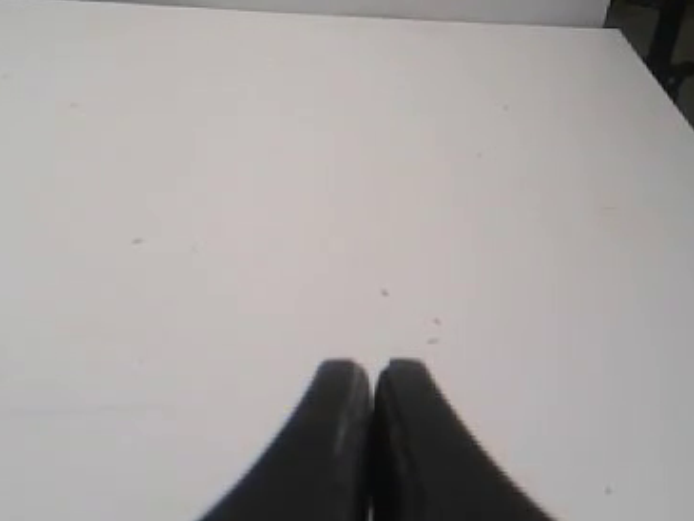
Query: Need depth of pixel 219,31 from the camera. [centimetres] No need to be exact.
Result: 66 cm
Query: camera to pixel 151,115 distance pls
[centimetres] No need to be exact.
Result: 55 cm
Query: closest to cam between pixel 672,170 and pixel 145,331?
Result: pixel 145,331
